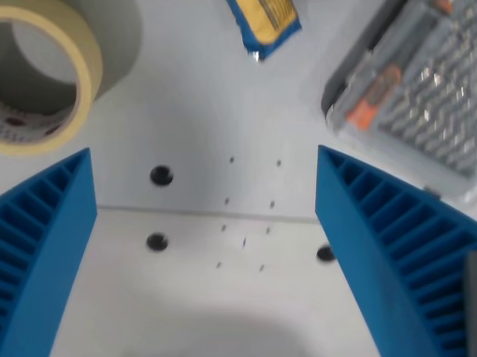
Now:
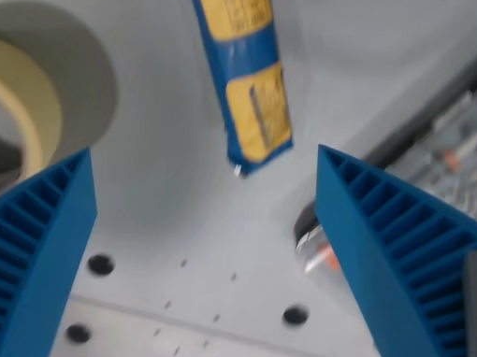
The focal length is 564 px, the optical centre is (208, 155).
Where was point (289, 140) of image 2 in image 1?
[296, 20]
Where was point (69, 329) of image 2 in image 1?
[149, 239]
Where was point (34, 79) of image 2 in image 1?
[70, 16]
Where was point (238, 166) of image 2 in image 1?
[256, 53]
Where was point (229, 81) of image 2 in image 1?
out of view
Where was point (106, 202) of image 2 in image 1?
[153, 117]
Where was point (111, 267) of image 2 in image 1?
[171, 177]
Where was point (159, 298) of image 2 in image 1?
[218, 196]
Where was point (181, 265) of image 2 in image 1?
[230, 162]
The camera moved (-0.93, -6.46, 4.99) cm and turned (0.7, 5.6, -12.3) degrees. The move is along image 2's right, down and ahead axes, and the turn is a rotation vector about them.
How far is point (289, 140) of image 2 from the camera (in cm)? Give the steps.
In image 1: (296, 20)
Lens distortion: small
Corrected for the turn = (296, 20) rotated by (-0.7, -5.6, 12.3) degrees = (266, 45)
Parallax in y = 45 − 140 = -95 px
Pixels from centre = 45 − 155 = -110 px
Depth = (focal length × move down − pixels from centre × move ahead) ÷ parallax = (564 × (-6.46) − (-110) × 4.99) ÷ (-95) = (-3643.44 − (-548.9)) ÷ (-95) = -3094.54 ÷ (-95) = 32.6 cm
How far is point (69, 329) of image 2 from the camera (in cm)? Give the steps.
In image 1: (149, 239)
Lens distortion: small
Corrected for the turn = (149, 239) rotated by (-0.7, -5.6, 12.3) degrees = (75, 227)
Parallax in y = 227 − 329 = -102 px
Pixels from centre = 227 − 155 = 72 px
Depth = (focal length × move down − pixels from centre × move ahead) ÷ parallax = (564 × (-6.46) − 72 × 4.99) ÷ (-102) = (-3643.44 − 359.28) ÷ (-102) = -4002.72 ÷ (-102) = 39.2 cm
